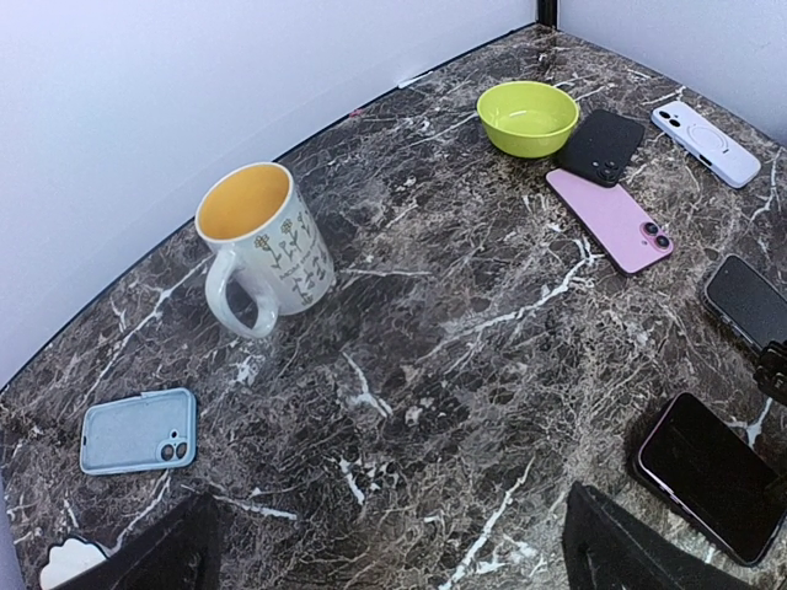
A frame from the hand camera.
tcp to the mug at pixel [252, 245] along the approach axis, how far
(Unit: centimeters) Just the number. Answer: 22.6
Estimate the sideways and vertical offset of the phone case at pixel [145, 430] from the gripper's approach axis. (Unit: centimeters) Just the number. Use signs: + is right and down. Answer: [-23.6, 17.7]
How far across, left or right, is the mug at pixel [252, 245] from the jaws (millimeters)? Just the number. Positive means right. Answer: -100
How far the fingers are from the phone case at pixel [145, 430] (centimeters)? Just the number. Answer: 36.0
